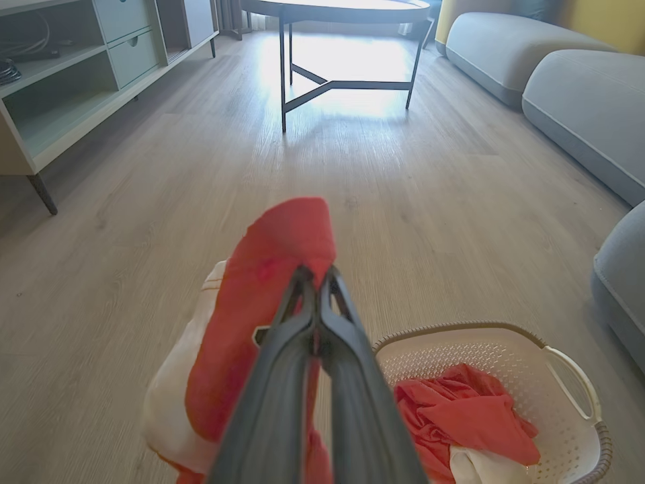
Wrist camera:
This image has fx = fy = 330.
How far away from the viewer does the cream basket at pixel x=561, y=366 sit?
approximately 19.2 inches
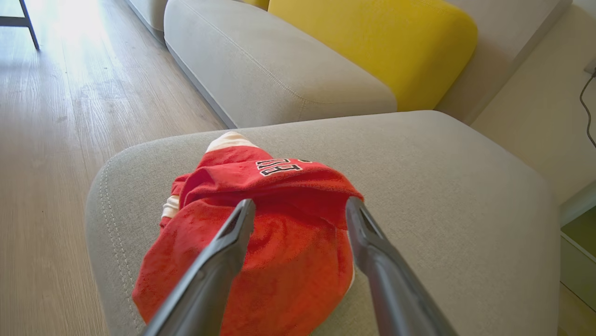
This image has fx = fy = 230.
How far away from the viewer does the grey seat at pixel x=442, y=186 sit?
approximately 14.3 inches
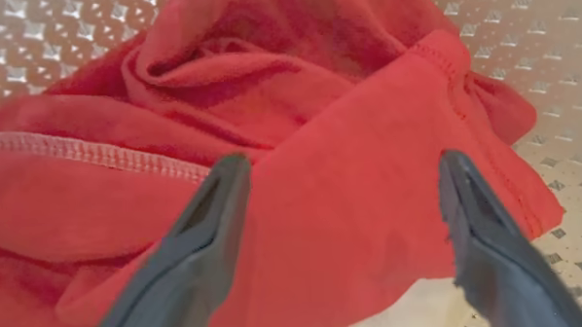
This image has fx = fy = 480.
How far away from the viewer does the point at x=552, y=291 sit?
approximately 2.7 inches
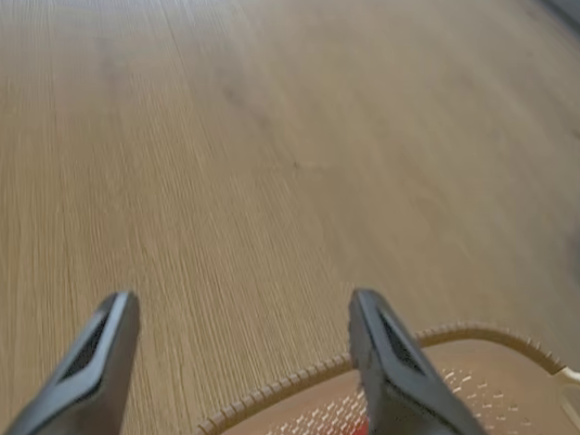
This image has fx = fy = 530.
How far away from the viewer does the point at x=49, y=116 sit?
approximately 25.7 inches
